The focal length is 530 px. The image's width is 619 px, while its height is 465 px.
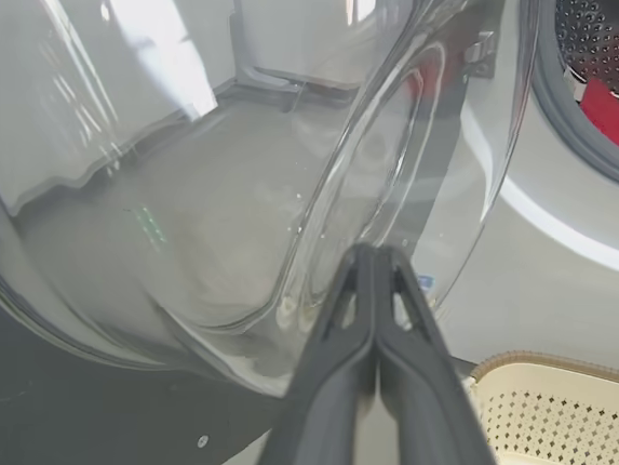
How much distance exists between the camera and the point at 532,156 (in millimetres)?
411

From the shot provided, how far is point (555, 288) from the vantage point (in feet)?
1.54

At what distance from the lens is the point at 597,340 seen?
481 mm

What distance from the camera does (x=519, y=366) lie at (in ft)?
1.46

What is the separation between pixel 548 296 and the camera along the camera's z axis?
18.84 inches

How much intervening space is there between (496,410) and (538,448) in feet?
0.21

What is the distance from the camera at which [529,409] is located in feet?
1.52

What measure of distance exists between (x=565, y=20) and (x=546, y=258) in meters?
0.21

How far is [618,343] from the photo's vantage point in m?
0.47

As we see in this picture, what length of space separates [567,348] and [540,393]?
0.08 metres

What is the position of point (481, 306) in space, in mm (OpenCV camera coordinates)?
(173, 75, 529)

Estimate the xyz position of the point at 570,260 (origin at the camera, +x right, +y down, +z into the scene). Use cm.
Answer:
(22.7, 2.5, 44.3)

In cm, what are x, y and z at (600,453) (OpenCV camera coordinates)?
(25.7, 19.7, 46.6)

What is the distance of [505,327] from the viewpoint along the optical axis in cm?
53.1

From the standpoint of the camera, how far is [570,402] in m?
0.45
